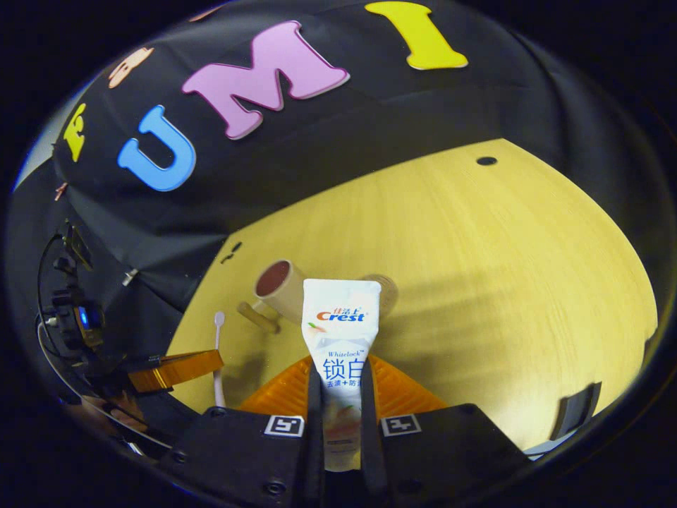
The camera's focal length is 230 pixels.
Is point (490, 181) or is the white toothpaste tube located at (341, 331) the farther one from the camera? Point (490, 181)
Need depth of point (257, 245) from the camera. 69.9 centimeters
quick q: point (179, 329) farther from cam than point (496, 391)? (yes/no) Yes
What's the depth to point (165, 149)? 47.7 centimeters
